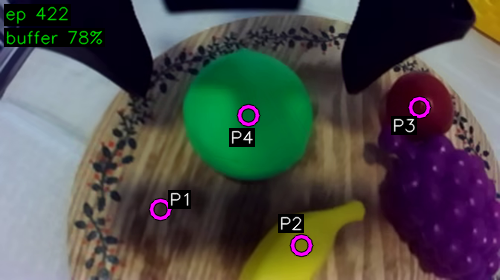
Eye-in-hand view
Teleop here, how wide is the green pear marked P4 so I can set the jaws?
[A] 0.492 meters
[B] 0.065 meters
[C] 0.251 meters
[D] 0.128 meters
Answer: [B]
